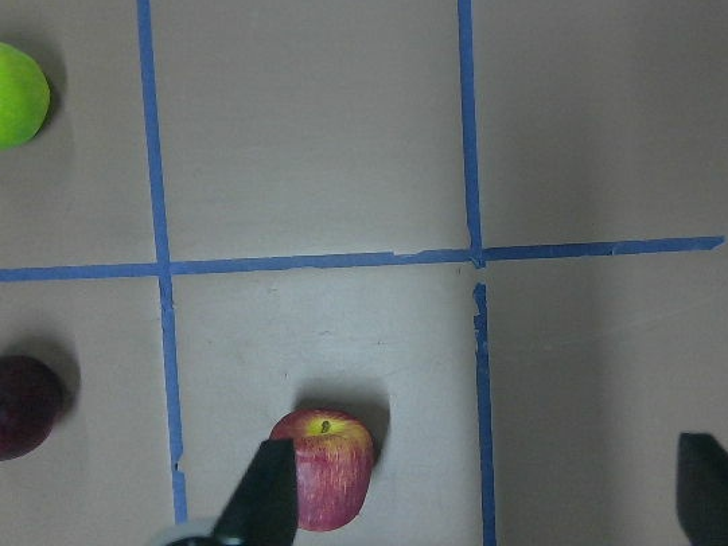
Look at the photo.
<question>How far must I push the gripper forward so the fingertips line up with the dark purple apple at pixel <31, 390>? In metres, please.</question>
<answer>about 0.27 m</answer>
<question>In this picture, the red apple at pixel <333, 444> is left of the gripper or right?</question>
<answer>left</answer>
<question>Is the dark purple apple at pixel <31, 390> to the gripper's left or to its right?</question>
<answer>left</answer>
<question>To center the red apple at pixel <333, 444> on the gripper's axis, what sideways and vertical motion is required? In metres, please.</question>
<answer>0.08 m to the left, 0.12 m down</answer>
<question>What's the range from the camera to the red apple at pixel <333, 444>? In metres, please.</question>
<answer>about 0.42 m</answer>
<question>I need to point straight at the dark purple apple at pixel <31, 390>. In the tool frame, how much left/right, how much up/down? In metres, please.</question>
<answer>0.30 m to the left, 0.09 m down</answer>
